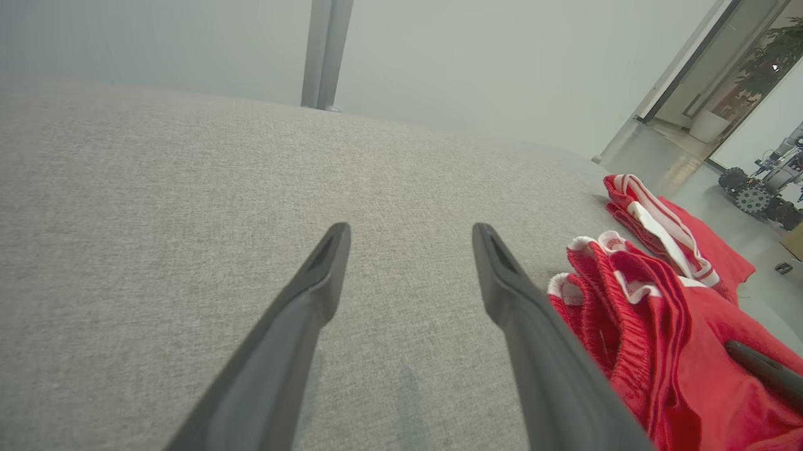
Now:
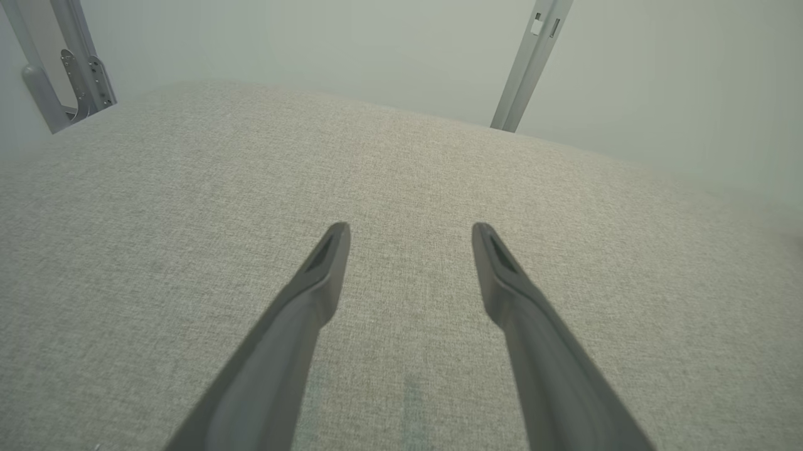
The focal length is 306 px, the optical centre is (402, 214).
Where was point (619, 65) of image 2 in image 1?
[424, 25]
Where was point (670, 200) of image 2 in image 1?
[462, 174]
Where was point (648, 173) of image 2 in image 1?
[447, 144]
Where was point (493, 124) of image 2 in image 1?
[305, 95]
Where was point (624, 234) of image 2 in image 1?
[395, 237]
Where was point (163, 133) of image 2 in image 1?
out of view
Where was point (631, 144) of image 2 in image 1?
[450, 108]
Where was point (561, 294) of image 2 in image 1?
hidden
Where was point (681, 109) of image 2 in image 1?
[487, 71]
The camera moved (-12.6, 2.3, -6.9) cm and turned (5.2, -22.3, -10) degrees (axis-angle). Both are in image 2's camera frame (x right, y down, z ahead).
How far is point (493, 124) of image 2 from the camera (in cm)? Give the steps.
In image 1: (305, 95)
Lens distortion: small
With the camera's turn undone = (305, 95) rotated by (-5.2, 22.3, 10) degrees = (446, 125)
Disparity in x = 446 - 493 = -47 px
Pixels from centre = 446 - 402 = 44 px
Depth = (focal length * move right - pixels from centre * move ahead) / disparity = (306 * (-12.6) - 44 * (-6.9)) / (-47) = (-3855.6 - (-303.6)) / (-47) = -3552 / (-47) = 75.6 cm
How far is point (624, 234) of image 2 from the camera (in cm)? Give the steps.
In image 1: (395, 237)
Lens distortion: small
With the camera's turn undone = (395, 237) rotated by (-5.2, 22.3, 10) degrees = (512, 277)
Disparity in x = 512 - 624 = -112 px
Pixels from centre = 512 - 402 = 110 px
Depth = (focal length * move right - pixels from centre * move ahead) / disparity = (306 * (-12.6) - 110 * (-6.9)) / (-112) = (-3855.6 - (-759)) / (-112) = -3096.6 / (-112) = 27.6 cm
